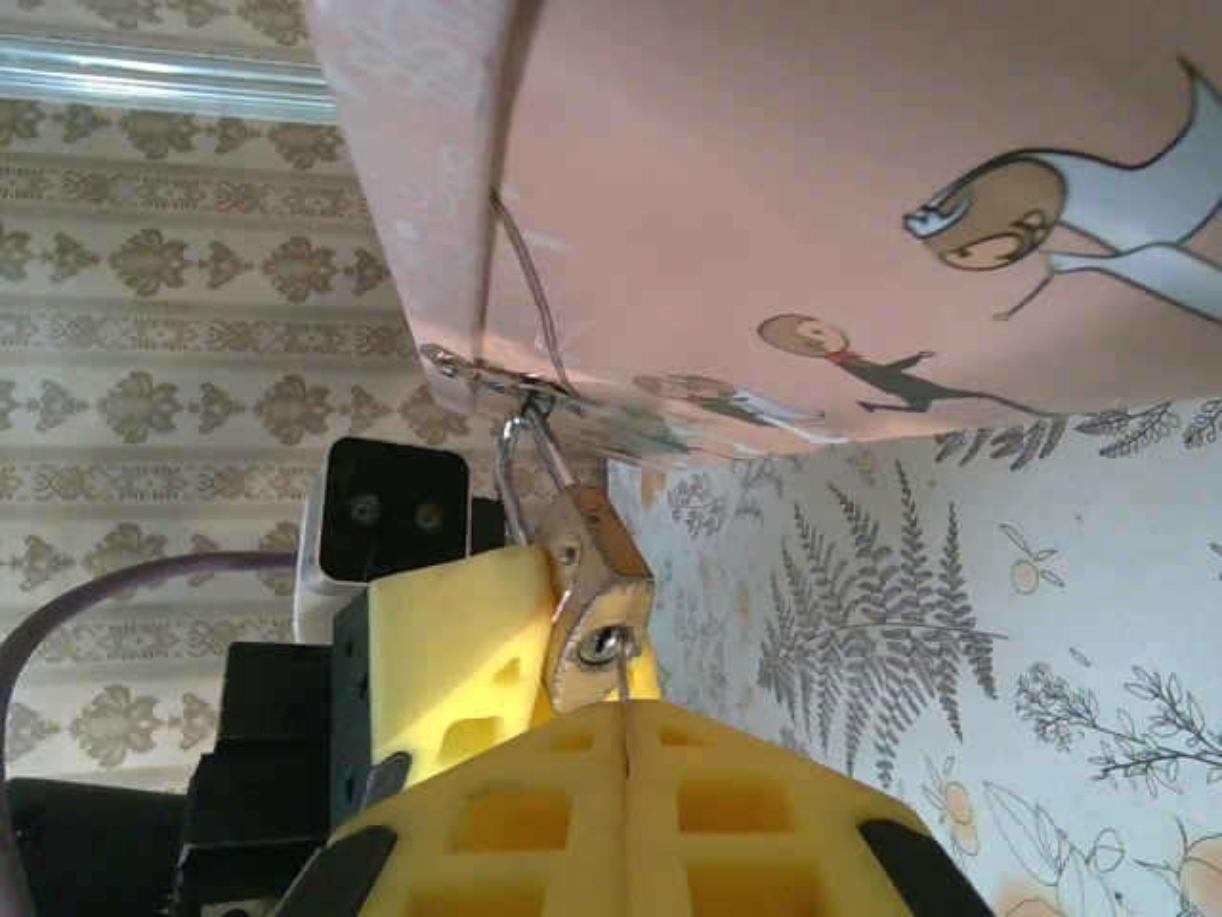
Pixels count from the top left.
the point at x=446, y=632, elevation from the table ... 129mm.
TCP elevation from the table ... 106mm.
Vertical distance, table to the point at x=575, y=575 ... 109mm.
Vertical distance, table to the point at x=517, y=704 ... 117mm.
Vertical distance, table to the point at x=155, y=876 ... 205mm.
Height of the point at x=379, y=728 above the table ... 140mm.
